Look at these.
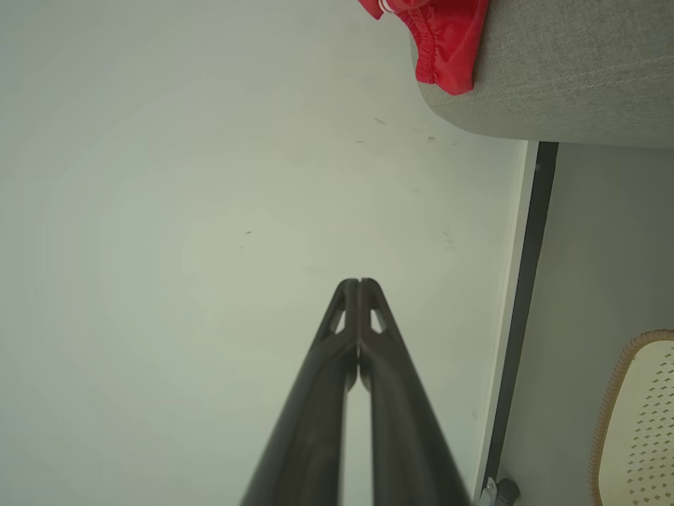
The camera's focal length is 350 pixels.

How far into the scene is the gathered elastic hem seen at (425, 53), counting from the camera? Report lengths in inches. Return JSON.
{"value_in": 11.4}

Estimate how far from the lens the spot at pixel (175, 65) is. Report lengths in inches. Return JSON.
{"value_in": 21.6}

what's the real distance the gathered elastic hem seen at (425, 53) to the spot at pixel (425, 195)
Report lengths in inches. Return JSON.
{"value_in": 14.2}

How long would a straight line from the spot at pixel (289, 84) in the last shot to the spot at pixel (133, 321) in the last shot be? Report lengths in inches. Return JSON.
{"value_in": 21.1}

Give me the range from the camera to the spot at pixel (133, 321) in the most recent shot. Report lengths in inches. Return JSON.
{"value_in": 27.4}

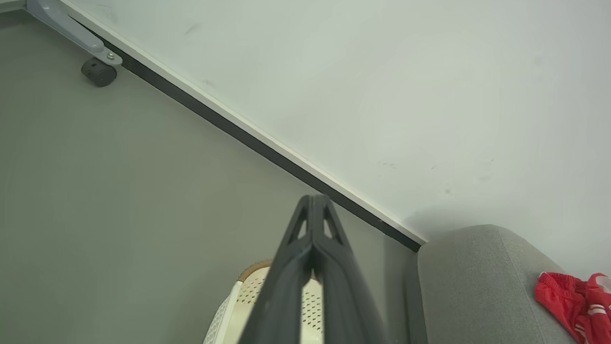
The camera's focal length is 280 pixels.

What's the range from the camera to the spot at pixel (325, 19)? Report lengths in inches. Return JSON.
{"value_in": 21.8}

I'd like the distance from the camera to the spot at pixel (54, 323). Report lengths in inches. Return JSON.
{"value_in": 13.4}

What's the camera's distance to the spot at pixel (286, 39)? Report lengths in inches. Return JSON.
{"value_in": 23.1}

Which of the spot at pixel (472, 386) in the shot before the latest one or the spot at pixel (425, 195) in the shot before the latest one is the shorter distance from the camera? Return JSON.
{"value": "spot at pixel (425, 195) in the shot before the latest one"}

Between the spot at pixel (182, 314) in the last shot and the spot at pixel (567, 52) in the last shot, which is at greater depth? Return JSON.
{"value": "spot at pixel (567, 52) in the last shot"}

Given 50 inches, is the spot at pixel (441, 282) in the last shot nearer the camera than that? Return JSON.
{"value": true}

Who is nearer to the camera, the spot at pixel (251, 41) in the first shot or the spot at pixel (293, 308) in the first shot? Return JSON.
{"value": "spot at pixel (251, 41) in the first shot"}

